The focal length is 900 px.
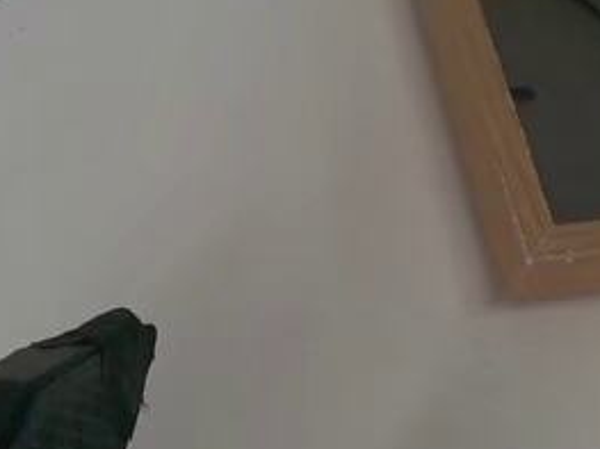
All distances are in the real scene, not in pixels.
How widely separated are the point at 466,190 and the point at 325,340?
0.180 ft

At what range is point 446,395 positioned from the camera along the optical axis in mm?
193

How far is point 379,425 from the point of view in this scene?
18.8 centimetres

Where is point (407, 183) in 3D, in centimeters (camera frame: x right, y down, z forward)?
(2.7, -1.0, 22.2)

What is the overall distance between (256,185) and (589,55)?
0.290 ft

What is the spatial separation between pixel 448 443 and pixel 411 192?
0.211 ft

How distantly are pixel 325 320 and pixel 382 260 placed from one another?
0.021 metres

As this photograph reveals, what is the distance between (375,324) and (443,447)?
0.032 metres

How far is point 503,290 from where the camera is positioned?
0.682ft

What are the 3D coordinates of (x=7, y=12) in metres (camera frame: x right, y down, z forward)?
(-0.075, -0.055, 0.243)

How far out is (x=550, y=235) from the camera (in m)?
0.192

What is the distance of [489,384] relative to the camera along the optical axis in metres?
0.195

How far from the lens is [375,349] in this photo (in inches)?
7.78

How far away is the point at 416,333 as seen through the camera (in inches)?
7.89

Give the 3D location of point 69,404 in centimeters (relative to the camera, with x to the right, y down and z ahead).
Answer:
(-2.0, 1.6, 8.2)

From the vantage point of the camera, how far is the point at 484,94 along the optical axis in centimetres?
21.2

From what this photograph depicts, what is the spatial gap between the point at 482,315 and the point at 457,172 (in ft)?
0.132

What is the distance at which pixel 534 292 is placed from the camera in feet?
0.657
